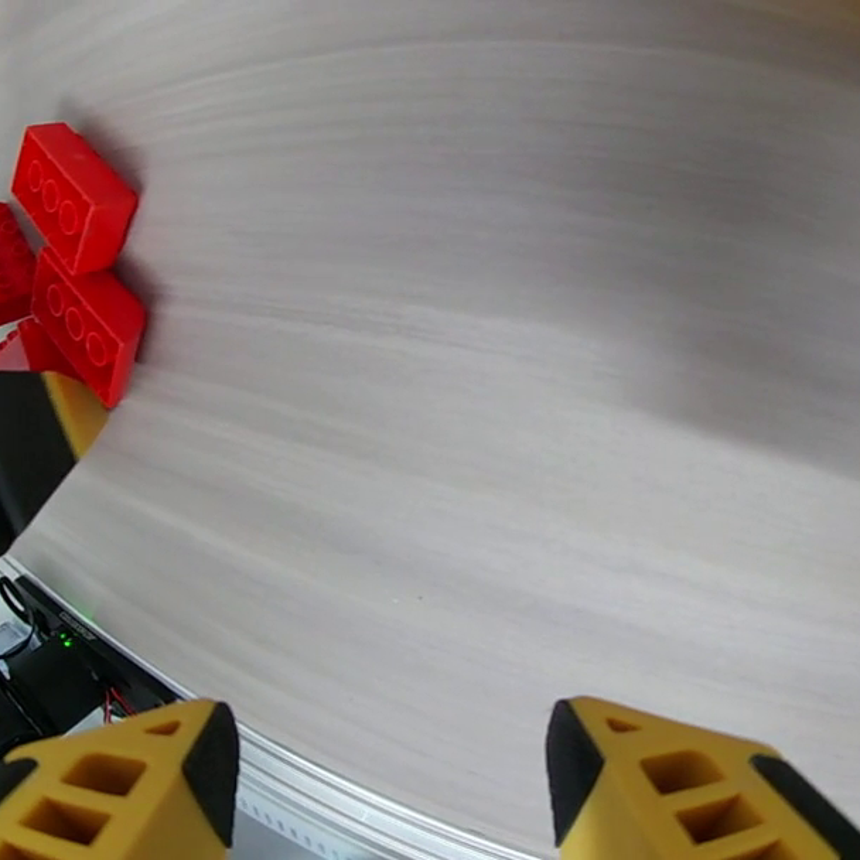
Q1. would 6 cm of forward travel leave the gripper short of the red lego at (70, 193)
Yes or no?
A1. Yes.

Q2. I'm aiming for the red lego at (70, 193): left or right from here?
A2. Left.

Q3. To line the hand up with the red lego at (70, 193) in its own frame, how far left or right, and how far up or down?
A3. 12.0 cm left / 8.2 cm up.

